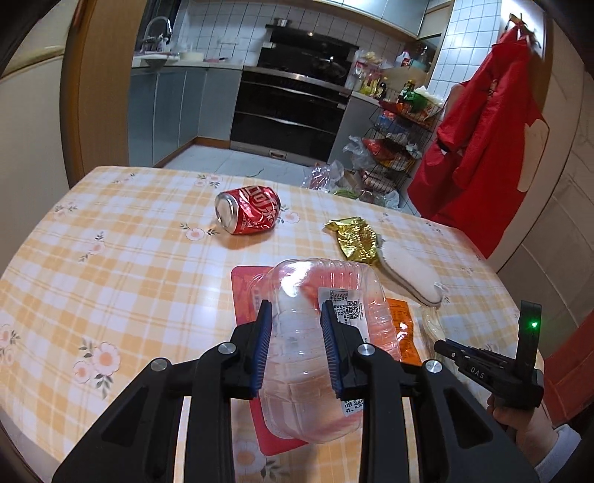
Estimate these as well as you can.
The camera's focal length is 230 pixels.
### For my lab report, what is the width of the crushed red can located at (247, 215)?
~10.7 cm

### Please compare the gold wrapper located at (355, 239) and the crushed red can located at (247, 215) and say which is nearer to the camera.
the crushed red can

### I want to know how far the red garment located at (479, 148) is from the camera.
~48.0 cm

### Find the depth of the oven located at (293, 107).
~164.4 cm

